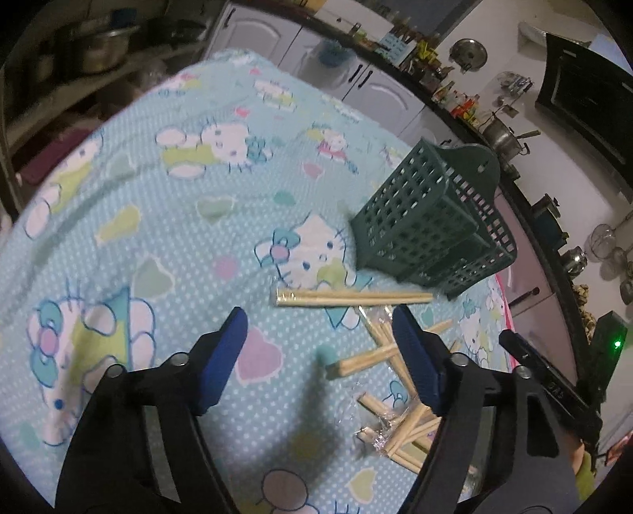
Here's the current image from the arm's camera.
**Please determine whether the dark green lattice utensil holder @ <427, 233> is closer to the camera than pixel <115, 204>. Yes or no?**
No

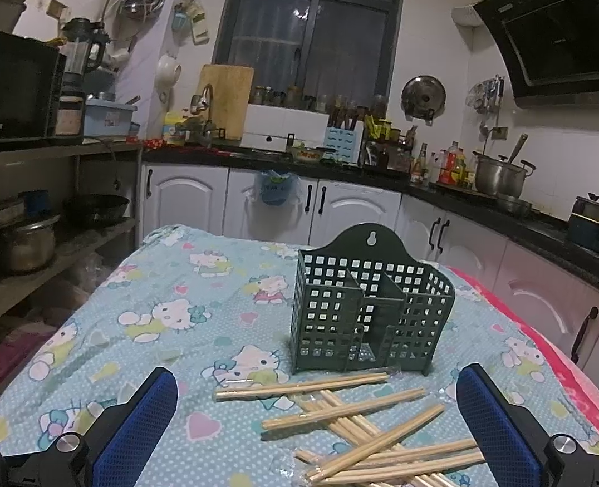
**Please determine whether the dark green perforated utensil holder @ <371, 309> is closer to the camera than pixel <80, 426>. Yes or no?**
No

